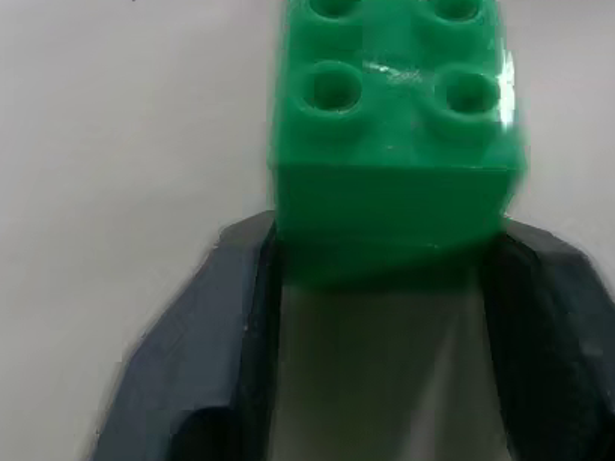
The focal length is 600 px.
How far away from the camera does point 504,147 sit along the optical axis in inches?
3.00

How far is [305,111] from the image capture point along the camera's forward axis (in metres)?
0.077

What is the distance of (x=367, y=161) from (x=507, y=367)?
38 millimetres

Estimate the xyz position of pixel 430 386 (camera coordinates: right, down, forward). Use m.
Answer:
(0.019, 0.024, 0.091)

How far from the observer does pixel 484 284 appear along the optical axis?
95 millimetres

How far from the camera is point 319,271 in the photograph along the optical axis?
0.098m

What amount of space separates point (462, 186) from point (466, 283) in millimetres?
22

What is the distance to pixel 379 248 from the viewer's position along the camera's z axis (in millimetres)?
92

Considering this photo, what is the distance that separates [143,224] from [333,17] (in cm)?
4.8

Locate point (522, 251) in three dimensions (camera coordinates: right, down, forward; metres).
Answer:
(0.030, 0.003, 0.082)

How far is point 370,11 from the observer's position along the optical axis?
8.9cm

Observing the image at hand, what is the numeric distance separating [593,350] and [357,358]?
0.124 ft

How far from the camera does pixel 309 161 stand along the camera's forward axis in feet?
0.253

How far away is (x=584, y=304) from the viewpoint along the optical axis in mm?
69

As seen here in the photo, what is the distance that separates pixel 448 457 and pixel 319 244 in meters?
0.036

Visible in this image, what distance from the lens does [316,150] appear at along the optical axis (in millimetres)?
77

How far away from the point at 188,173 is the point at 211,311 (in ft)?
0.145

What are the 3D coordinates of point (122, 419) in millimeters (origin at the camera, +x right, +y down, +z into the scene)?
(-19, 19, 63)
